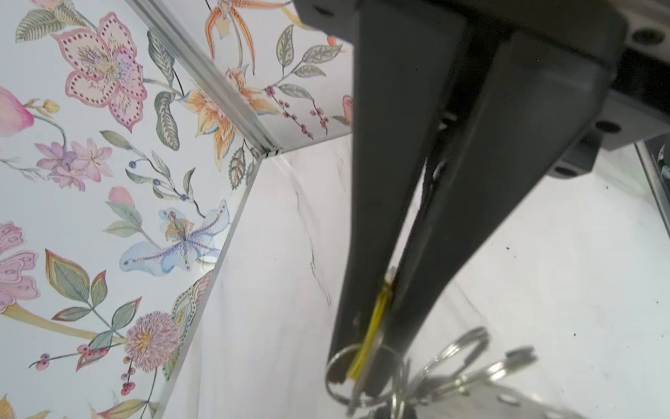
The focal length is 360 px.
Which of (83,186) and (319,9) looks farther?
(83,186)

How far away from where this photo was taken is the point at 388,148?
0.222 ft

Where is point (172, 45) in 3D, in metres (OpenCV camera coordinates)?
(-0.309, -0.300, 0.791)

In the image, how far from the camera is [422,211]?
74 mm

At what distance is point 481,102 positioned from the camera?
0.202 ft

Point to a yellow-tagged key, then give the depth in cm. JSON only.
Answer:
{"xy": [371, 329], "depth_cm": 7.6}

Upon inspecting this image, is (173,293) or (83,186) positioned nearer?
(83,186)

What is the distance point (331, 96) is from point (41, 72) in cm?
46.4

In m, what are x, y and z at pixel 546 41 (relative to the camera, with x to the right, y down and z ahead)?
(0.036, -0.027, 0.057)

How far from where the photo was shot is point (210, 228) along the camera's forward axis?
817 millimetres

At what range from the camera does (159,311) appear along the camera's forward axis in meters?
0.69

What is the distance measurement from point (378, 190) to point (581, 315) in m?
0.40

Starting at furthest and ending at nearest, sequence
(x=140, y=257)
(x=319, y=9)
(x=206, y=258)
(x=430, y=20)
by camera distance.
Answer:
(x=206, y=258)
(x=140, y=257)
(x=319, y=9)
(x=430, y=20)

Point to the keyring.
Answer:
[398, 407]

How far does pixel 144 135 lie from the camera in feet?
2.39

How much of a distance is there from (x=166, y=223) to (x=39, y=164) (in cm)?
19.6

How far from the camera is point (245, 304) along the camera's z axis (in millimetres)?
645

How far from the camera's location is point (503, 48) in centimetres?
5.9

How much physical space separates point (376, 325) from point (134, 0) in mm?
837
